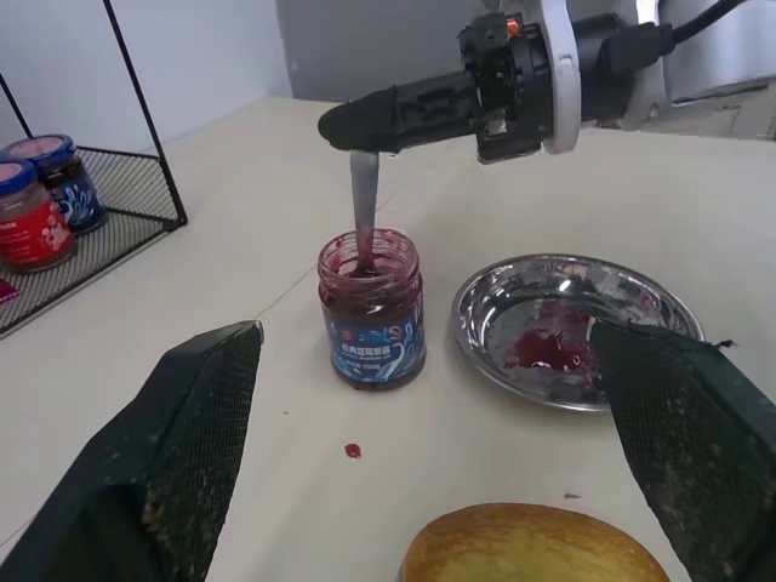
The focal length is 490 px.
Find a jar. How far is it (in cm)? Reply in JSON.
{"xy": [372, 306], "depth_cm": 24.4}
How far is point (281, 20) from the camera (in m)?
0.797
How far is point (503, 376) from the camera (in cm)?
26.2
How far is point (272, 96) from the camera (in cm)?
83.5
